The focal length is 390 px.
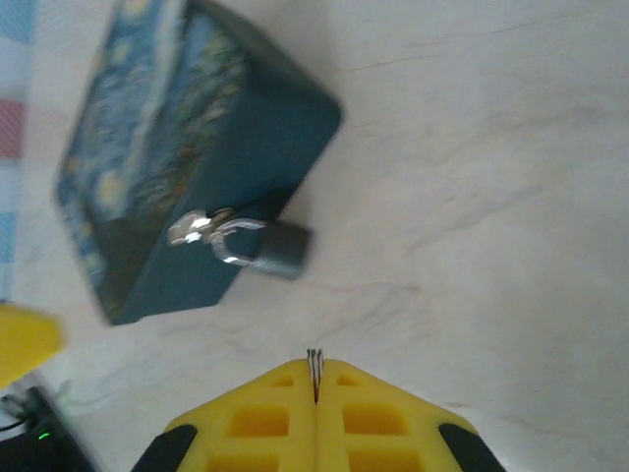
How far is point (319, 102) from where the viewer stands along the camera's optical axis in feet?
0.623

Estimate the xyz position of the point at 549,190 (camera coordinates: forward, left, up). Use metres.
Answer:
(0.151, -0.094, 0.019)

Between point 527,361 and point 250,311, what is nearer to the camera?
point 527,361

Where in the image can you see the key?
[314,356]

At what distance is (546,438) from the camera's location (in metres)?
0.150

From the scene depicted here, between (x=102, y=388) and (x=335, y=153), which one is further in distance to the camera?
(x=102, y=388)

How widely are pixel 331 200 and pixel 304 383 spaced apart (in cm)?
14.7

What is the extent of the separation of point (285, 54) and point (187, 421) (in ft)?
0.713

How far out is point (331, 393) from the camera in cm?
7.3

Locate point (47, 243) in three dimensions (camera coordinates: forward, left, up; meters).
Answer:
(0.495, 0.339, -0.008)

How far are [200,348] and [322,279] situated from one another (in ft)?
0.421

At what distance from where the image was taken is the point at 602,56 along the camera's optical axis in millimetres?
141

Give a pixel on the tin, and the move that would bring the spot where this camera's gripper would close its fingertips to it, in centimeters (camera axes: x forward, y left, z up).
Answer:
[167,147], offset (9.1, 6.9, 7.8)

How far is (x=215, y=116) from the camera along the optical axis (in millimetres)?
161

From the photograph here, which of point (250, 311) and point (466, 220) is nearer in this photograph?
point (466, 220)

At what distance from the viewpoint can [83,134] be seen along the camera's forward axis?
244mm

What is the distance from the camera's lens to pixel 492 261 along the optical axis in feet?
0.537

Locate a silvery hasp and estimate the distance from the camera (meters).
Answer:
(201, 230), 0.199 meters

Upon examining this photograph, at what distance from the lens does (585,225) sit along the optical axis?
143mm

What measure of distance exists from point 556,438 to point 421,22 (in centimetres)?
19.0

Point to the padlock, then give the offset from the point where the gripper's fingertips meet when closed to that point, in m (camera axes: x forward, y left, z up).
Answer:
(282,247), offset (0.118, 0.016, 0.030)
